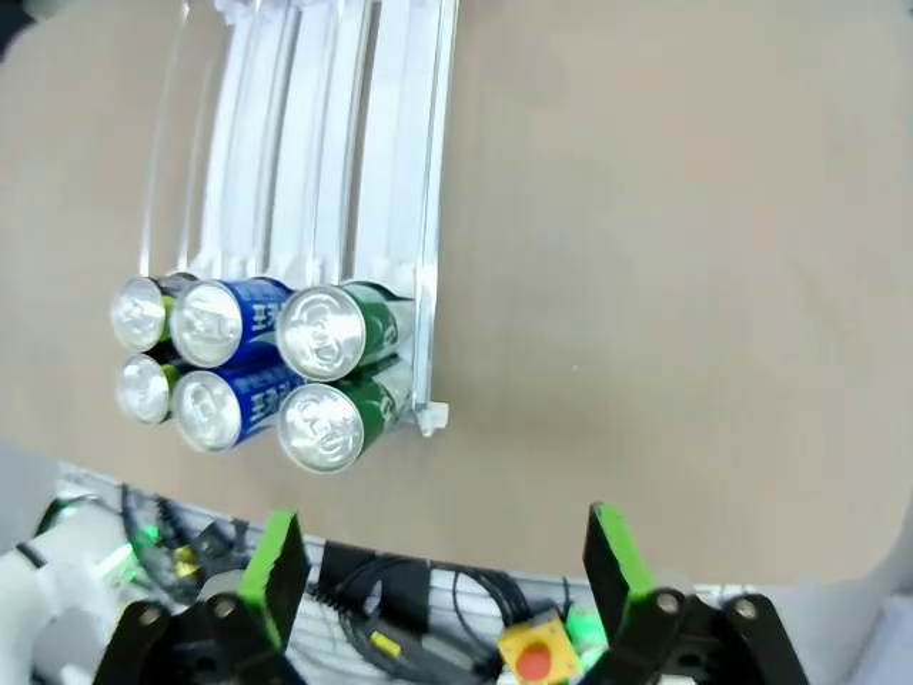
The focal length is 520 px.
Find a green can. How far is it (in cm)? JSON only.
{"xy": [328, 421], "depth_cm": 27.2}
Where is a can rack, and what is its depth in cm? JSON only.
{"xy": [280, 200], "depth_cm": 40.4}
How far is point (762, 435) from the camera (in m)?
0.373
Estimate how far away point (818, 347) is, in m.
0.357
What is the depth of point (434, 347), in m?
0.406
